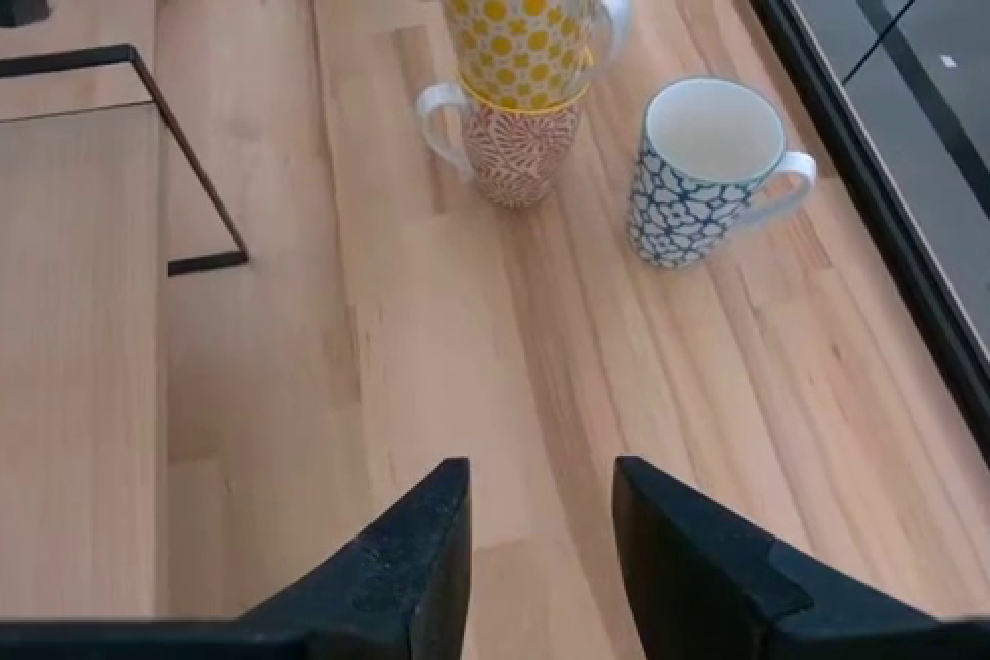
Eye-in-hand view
The white mug at (715, 152), relative to the gripper: left side or right side?

right

In the gripper frame, how far must I translate up or down so I'm aligned with the white mug at (715, 152)?

3.9 cm up

How far forward until the jaws are level with the yellow dotted mug at (521, 39)?

29.8 cm

How distant is the red-patterned mug at (517, 142) from the gripper fingertips?

35.5 cm

